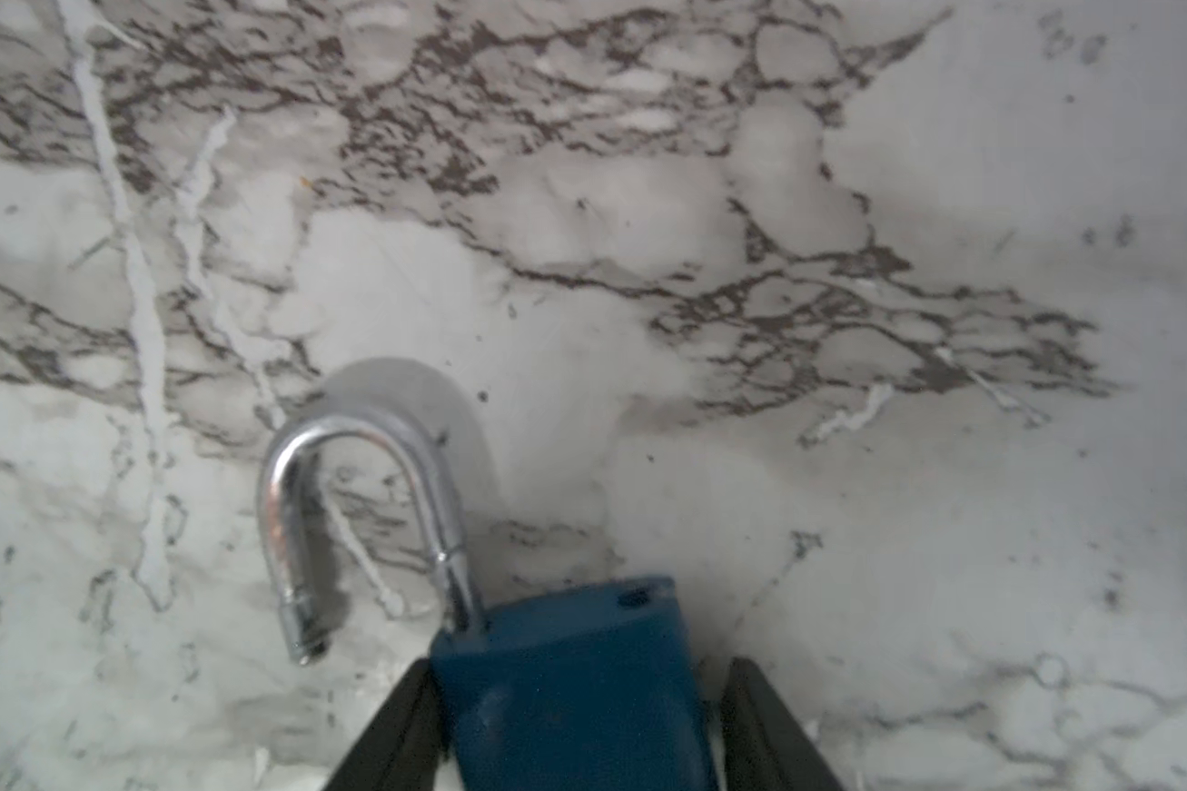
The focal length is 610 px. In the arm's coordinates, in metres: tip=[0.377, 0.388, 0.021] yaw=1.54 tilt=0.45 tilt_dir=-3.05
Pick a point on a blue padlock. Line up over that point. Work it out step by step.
Blue padlock: pixel (583, 756)
Going straight down, the gripper lands at: (587, 698)
Offset right in the image ~ 0.000 m
Offset up in the image ~ -0.003 m
Image right, in the arm's axes = (cos(yaw), sin(yaw)) = (cos(1.54), sin(1.54)) = (0.031, 1.000)
Image up, in the arm's axes = (-sin(yaw), cos(yaw)) = (-1.000, 0.031)
Move = offset right * image right + offset up * image up = 0.000 * (0.031, 1.000) + (-0.003) * (-1.000, 0.031) = (0.003, 0.000) m
Target = tip + move = (0.377, 0.388) + (0.003, 0.000) = (0.380, 0.388) m
Distance to move = sqrt(0.003**2 + 0.000**2) = 0.003 m
Already lined up (within 0.02 m)? 0.003 < 0.02, so yes
